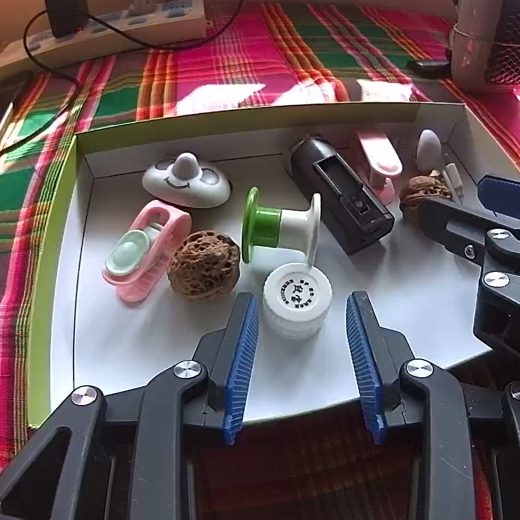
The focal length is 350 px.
To decrease the gap between the walnut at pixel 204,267 and the white round cap at pixel 295,289 by moving only the walnut, do I sweep it right or left in the image?
=> Right.
Which way does the white round cap at pixel 295,289 slide in the picture if it's pulled toward the walnut, left or right?
=> Left.
